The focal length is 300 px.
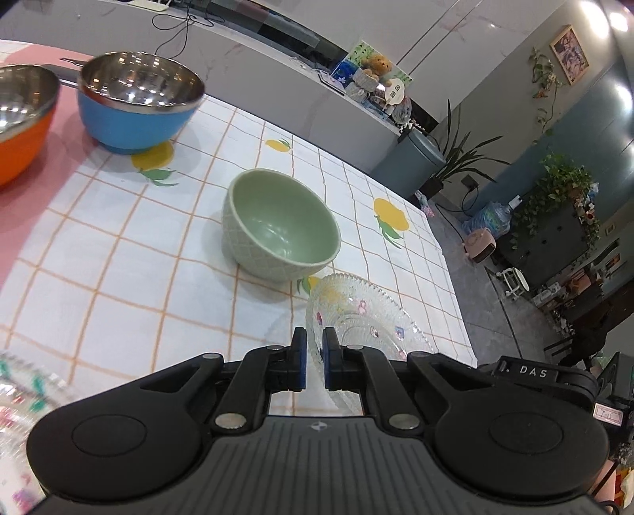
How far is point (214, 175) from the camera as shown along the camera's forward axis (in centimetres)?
28.4

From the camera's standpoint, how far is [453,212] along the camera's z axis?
85.57 inches

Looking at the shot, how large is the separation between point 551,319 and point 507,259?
1.802 metres

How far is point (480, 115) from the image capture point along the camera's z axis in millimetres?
1514

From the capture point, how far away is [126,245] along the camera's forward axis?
18.6 centimetres

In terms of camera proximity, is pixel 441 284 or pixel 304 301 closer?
pixel 304 301

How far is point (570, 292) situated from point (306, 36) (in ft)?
14.625

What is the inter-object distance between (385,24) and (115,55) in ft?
4.953

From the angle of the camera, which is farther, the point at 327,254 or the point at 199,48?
the point at 199,48

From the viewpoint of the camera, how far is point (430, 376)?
7.8 centimetres

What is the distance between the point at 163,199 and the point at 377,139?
55.77 inches

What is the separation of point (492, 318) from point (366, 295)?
1.743 m

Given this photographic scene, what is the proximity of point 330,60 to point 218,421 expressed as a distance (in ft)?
5.596

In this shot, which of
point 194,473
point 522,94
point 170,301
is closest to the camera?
point 194,473

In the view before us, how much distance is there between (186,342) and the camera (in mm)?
177

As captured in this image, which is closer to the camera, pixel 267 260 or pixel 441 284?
pixel 267 260

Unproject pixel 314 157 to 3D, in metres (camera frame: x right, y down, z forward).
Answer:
(-0.004, -0.164, 0.433)

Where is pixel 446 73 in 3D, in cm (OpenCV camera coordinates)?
(75.2, -110.7, 133.0)

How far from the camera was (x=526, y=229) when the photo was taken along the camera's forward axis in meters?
1.998

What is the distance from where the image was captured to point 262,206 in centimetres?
25.8

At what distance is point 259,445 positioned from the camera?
0.051 m

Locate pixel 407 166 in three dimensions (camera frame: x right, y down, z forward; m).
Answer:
(0.446, -0.481, 1.351)

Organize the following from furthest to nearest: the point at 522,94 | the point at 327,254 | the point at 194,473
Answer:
the point at 522,94, the point at 327,254, the point at 194,473
